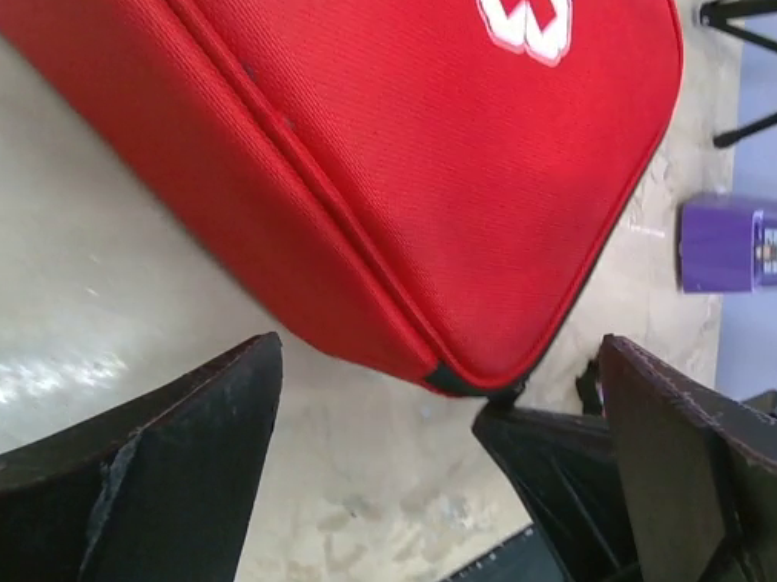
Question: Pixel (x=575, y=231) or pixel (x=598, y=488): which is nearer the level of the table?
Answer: pixel (x=575, y=231)

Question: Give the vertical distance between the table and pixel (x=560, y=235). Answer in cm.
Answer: 10.2

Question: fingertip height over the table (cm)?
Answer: 12.6

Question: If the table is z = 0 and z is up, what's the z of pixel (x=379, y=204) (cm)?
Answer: 10.0

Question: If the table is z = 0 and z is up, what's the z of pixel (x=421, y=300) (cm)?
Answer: 9.5

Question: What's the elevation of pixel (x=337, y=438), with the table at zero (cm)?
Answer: 0.0

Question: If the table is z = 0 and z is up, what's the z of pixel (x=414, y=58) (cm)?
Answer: 10.2

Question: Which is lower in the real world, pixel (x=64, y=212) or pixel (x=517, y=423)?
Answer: pixel (x=64, y=212)

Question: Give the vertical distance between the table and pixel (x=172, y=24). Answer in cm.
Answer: 8.8

